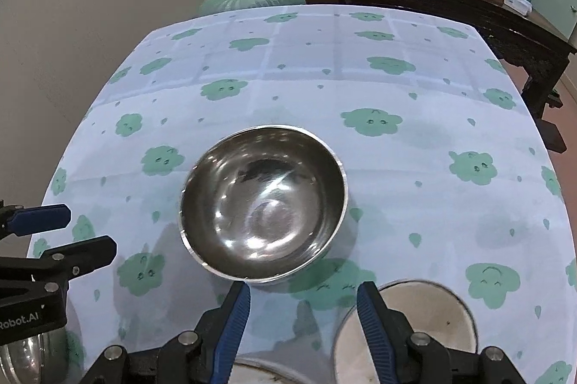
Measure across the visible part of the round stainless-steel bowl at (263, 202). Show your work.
Actual size ~ 12.7 cm
Edge pixels: (188, 249), (336, 159)
Size in the image = sqrt((336 - 188)**2 + (249 - 159)**2) = 173 px
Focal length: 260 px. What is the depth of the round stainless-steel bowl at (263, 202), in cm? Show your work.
Depth = focal length * actual size / size in the image = 260 * 12.7 / 173 = 19.1 cm
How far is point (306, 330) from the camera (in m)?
0.200
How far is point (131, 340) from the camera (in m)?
0.201
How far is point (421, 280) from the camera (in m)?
0.161
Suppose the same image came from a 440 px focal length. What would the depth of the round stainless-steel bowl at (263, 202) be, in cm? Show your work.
Depth = focal length * actual size / size in the image = 440 * 12.7 / 173 = 32.3 cm
